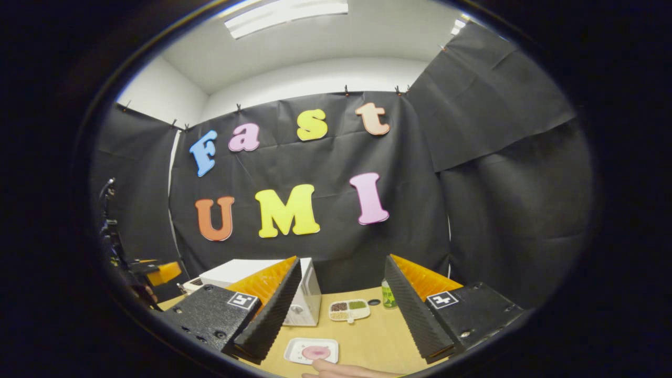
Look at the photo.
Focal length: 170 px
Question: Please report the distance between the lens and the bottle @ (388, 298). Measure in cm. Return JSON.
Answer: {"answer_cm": 48.6}

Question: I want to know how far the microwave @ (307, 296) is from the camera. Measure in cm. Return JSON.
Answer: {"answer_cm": 44.4}

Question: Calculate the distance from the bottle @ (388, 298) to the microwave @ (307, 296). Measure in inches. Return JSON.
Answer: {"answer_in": 11.7}

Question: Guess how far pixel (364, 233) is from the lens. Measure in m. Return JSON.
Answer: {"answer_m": 0.836}

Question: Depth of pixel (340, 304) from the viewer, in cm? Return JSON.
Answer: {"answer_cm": 58.5}

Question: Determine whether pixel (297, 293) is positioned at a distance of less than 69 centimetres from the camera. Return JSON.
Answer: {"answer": true}

